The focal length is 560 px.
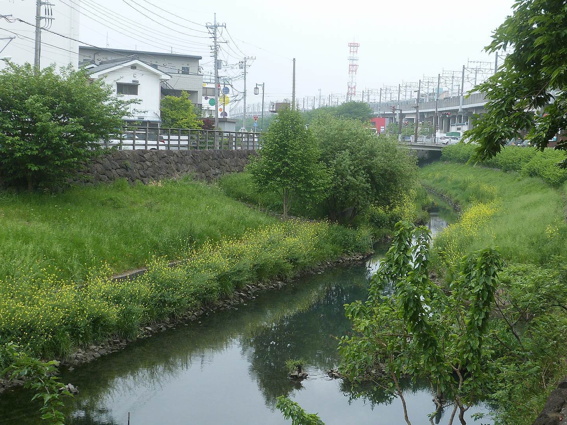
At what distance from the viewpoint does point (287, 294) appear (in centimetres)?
2025

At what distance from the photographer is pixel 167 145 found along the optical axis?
28.6 meters

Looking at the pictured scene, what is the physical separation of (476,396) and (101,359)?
8764 millimetres

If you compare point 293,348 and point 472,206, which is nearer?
point 293,348

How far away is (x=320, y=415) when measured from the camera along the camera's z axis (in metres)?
11.8

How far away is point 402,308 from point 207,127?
49020 mm

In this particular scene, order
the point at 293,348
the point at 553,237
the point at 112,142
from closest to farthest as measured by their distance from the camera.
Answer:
1. the point at 293,348
2. the point at 553,237
3. the point at 112,142

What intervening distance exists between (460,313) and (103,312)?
9079mm

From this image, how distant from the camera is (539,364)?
8687 millimetres

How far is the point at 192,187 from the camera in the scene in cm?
2721

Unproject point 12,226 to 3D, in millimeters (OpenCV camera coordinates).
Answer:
(-7855, 400, 16446)

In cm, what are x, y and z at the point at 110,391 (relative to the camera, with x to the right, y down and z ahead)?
(-379, 392, 1235)

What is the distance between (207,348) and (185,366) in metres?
1.15

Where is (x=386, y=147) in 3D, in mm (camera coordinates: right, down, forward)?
(5215, -3282, 28052)

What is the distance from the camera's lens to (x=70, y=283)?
49.7 ft

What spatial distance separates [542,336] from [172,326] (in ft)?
34.1

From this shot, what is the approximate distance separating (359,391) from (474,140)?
22.0 feet

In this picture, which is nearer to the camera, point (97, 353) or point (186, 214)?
point (97, 353)

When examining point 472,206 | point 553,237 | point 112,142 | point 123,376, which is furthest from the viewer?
point 472,206

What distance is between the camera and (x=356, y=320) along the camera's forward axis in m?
8.54

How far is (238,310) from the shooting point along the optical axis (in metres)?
18.1

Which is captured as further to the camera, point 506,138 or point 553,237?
point 553,237

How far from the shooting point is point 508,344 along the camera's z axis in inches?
366
